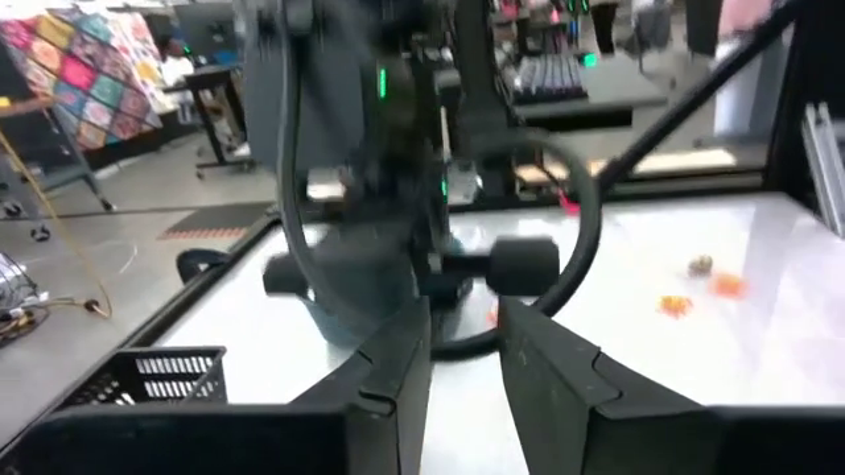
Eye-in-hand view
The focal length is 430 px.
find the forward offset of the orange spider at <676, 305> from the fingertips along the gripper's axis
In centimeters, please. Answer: approximately 24.3 cm
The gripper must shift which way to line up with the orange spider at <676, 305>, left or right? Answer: right
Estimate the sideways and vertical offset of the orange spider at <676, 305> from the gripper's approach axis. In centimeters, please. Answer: right 21.3 cm, down 12.9 cm
